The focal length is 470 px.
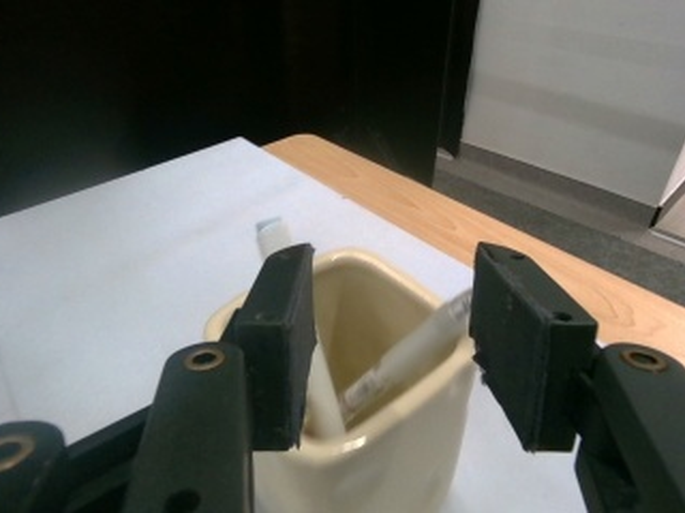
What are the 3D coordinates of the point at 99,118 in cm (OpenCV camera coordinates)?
(-42.1, -24.0, 81.1)

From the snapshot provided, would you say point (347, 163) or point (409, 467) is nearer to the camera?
point (409, 467)

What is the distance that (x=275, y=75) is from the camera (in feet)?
3.555

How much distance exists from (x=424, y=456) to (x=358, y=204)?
311 millimetres

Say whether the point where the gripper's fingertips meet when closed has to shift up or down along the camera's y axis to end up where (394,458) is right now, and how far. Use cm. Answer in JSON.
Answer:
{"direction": "down", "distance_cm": 5.8}

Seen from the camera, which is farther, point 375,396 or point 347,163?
point 347,163

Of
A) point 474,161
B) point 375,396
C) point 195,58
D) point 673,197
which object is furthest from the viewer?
point 474,161

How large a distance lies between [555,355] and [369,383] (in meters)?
0.117

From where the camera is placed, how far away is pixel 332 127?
52.31 inches

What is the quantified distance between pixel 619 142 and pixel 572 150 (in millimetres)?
156

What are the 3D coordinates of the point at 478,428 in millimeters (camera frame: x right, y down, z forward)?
(74, 94, 250)

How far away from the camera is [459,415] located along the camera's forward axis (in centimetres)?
16.6

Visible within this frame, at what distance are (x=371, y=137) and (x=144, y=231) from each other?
1059 millimetres

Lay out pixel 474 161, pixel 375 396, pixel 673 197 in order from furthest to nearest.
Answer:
pixel 474 161
pixel 673 197
pixel 375 396

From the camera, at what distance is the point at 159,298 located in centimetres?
34.9

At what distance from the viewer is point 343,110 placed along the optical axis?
1.337 meters

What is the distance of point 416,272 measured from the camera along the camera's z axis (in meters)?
0.362

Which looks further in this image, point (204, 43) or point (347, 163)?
point (204, 43)

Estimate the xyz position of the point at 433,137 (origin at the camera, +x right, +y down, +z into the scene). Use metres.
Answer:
(0.259, -0.338, 1.317)

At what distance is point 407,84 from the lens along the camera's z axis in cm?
125.1

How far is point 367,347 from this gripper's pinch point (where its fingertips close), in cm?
11.3

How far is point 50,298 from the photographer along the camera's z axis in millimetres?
353

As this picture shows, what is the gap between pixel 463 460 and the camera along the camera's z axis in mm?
236

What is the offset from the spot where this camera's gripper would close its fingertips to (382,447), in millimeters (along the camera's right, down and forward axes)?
(1, 50, 25)

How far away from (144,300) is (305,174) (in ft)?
0.836

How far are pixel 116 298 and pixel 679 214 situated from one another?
1.772m

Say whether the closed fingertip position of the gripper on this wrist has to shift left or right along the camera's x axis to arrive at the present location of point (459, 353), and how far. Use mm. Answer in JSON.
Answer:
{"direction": "right", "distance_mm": 28}
